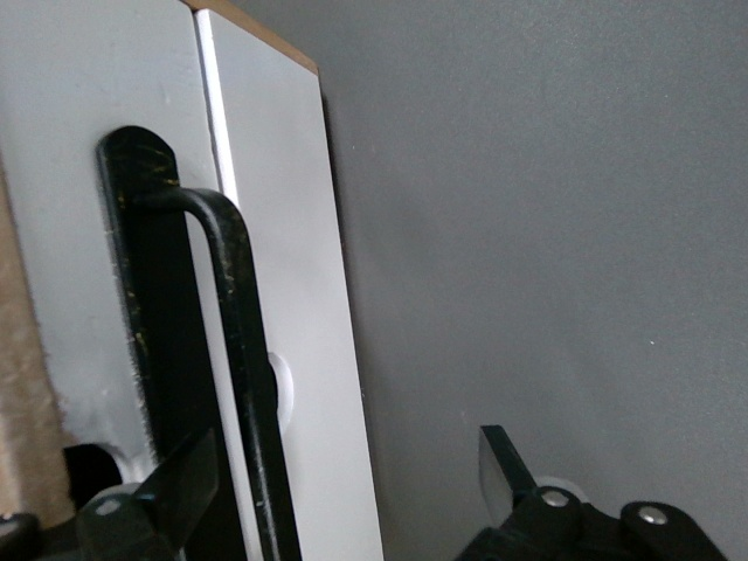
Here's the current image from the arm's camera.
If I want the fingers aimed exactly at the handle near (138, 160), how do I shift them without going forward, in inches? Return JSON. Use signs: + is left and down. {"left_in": 2.6, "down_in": -4.1}
